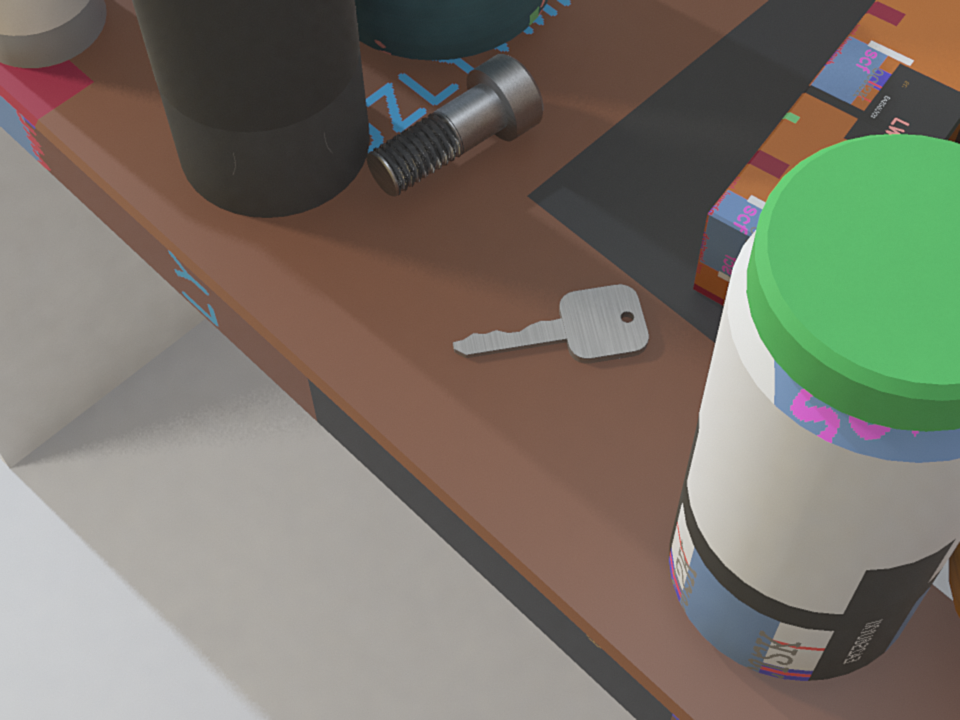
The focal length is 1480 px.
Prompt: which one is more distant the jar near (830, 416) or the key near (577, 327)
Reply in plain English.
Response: The key sits farther back.

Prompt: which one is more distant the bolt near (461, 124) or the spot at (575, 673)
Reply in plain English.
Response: The spot at (575, 673) sits farther back.

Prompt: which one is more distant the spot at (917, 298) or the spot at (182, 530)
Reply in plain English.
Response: The spot at (182, 530) sits farther back.

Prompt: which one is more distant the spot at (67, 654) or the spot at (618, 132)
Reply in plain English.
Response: The spot at (67, 654) sits farther back.

